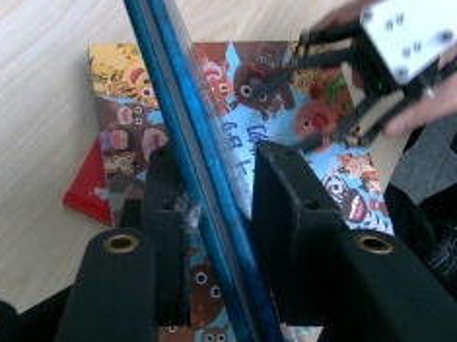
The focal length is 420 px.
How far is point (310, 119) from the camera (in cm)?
40.6
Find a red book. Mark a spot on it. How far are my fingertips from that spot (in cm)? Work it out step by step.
Where the fingertips would meet: at (220, 175), depth ≈ 11.4 cm
Red book: at (86, 189), depth ≈ 34.6 cm
Forward = object depth − fingertip depth = 34.6 − 11.4 = 23.2 cm
Right of the fingertips ≈ -9.0 cm
Down from the fingertips ≈ 2.7 cm
Distance = √(forward² + right² + down²) = √(23.2² + (-9.0)² + 2.7²) = 25.0 cm
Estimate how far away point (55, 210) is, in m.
0.344
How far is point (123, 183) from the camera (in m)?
0.335
